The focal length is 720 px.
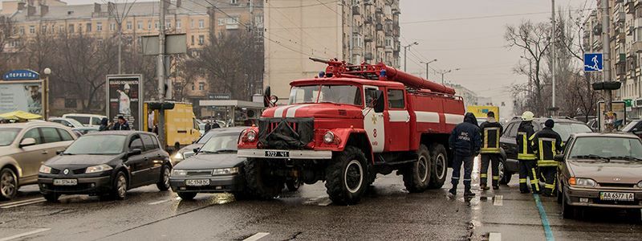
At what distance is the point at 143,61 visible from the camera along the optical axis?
3027 inches

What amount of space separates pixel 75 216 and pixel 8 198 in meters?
3.88

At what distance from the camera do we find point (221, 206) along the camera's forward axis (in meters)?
13.8

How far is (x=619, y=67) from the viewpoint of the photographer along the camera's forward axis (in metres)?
75.1

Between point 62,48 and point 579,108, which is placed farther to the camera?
point 62,48

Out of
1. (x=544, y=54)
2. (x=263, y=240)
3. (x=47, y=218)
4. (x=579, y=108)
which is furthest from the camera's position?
(x=544, y=54)

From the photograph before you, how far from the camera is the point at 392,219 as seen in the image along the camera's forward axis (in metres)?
11.6

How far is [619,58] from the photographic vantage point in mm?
70562

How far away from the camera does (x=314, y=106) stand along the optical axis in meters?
13.8

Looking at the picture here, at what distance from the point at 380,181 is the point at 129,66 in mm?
62870

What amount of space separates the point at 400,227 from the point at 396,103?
5205 millimetres

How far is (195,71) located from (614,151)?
6957 cm

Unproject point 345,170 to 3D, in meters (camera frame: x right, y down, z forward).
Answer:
(0.45, 0.92, 13.23)

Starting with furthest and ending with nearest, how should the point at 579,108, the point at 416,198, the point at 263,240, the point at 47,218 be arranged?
1. the point at 579,108
2. the point at 416,198
3. the point at 47,218
4. the point at 263,240

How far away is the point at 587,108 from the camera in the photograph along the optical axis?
51.0 meters

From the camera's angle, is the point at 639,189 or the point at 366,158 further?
the point at 366,158

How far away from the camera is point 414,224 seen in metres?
11.1

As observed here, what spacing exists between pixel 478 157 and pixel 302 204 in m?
17.6

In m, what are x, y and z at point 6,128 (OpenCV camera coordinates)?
(-7.25, 0.19, 16.59)

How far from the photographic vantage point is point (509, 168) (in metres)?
17.5

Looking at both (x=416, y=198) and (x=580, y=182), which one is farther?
(x=416, y=198)

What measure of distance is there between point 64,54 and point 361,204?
6980cm

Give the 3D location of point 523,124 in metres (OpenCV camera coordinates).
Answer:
(4.48, 0.10, 15.93)
